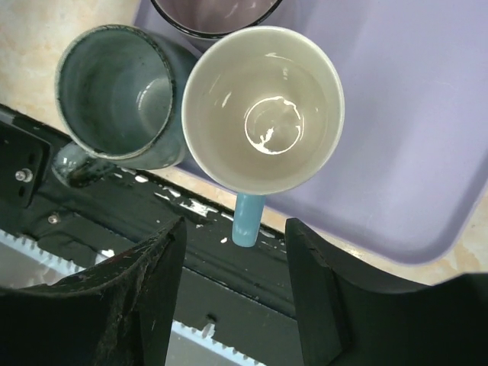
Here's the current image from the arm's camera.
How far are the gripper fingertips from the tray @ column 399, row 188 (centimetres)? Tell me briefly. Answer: Measured from the fingertips, the tray @ column 399, row 188 is 15.6 centimetres away.
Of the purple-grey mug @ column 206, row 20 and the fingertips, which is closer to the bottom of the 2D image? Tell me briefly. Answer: The fingertips are nearer the bottom of the 2D image than the purple-grey mug @ column 206, row 20.
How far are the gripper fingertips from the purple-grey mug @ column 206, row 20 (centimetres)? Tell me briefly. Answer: Measured from the fingertips, the purple-grey mug @ column 206, row 20 is 18.0 centimetres away.
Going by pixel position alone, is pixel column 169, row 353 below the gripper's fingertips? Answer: Yes.
